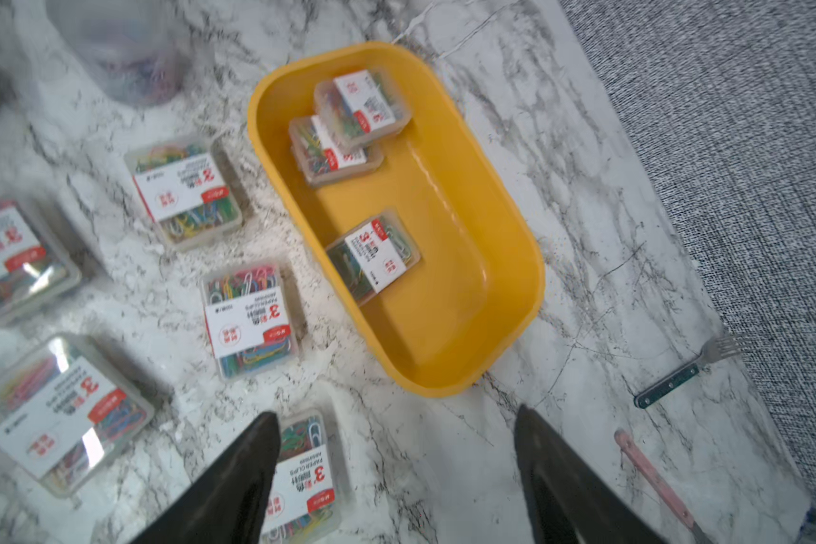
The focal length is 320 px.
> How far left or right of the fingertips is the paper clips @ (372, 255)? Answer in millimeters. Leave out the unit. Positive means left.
23
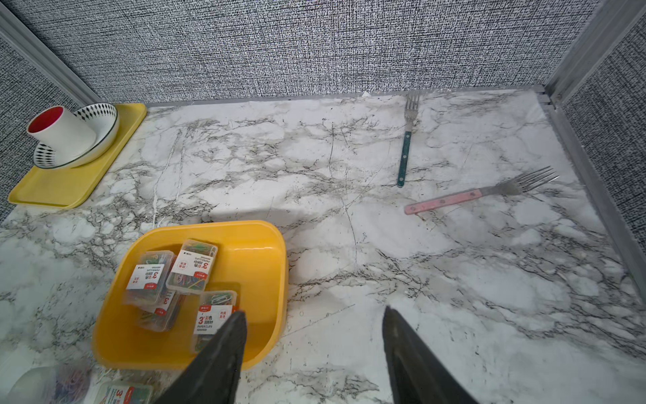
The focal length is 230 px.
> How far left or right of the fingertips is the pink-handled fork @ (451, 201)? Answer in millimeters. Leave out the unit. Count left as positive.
-216
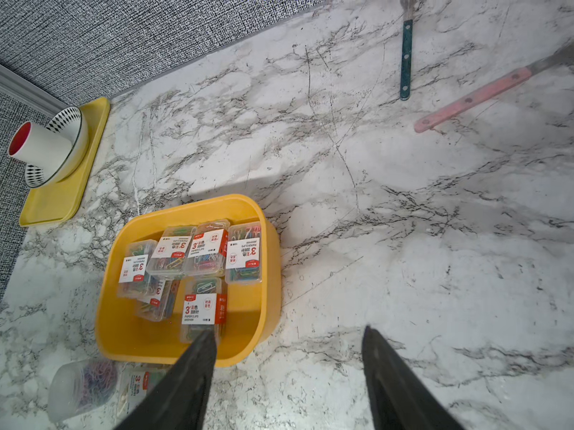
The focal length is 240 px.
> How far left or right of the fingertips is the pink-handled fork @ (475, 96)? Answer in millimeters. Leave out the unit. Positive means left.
-207
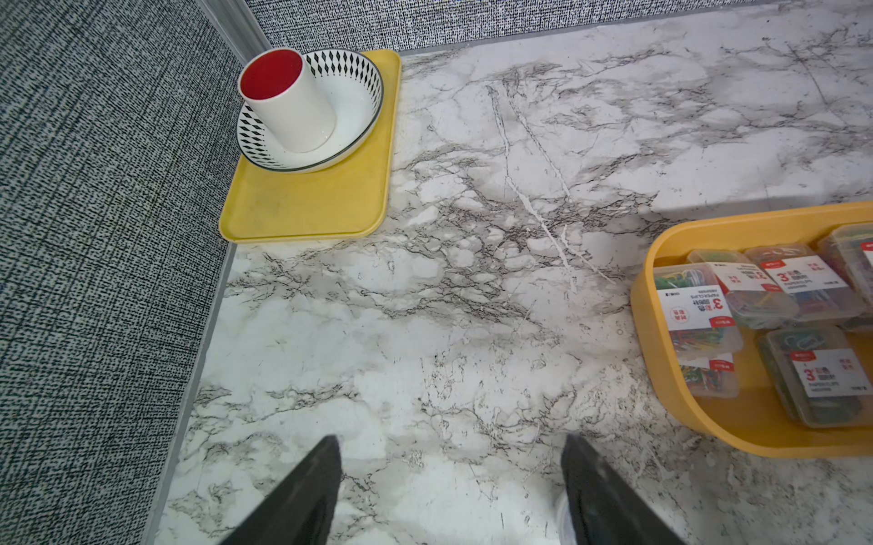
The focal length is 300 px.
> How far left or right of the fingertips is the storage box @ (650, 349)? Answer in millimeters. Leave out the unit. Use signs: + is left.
-169
